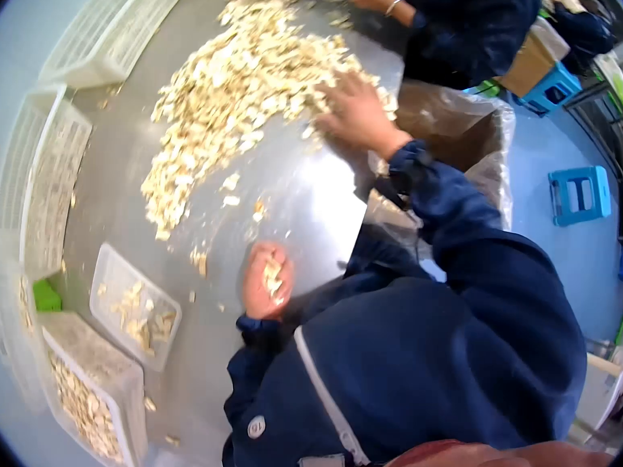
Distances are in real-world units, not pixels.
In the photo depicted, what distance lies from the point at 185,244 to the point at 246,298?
165 mm

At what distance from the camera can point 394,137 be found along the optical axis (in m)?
0.339

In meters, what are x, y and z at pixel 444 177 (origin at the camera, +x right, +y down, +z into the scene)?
(0.188, -0.078, 0.311)

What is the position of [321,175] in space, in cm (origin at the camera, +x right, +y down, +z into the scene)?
(1.7, -10.1, 43.1)

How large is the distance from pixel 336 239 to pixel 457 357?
0.303m

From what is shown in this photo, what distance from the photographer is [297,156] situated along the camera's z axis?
43.3 centimetres

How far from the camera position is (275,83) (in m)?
0.414

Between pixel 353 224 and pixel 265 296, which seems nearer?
pixel 265 296

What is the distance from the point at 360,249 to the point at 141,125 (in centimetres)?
58.9

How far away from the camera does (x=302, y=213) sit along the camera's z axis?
43.5 centimetres

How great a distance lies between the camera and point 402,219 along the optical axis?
53.9cm

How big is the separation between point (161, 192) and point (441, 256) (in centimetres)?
51.5

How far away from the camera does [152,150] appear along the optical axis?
1.481ft

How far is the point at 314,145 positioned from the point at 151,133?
384mm

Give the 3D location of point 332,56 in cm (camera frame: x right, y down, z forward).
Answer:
(4.3, -37.0, 42.4)

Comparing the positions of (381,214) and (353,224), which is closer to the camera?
(353,224)

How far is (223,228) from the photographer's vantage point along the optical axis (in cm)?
44.0

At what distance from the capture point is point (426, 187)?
323mm

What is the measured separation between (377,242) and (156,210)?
480 millimetres

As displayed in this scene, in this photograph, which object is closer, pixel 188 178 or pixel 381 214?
pixel 188 178

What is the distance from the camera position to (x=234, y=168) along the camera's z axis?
0.438m
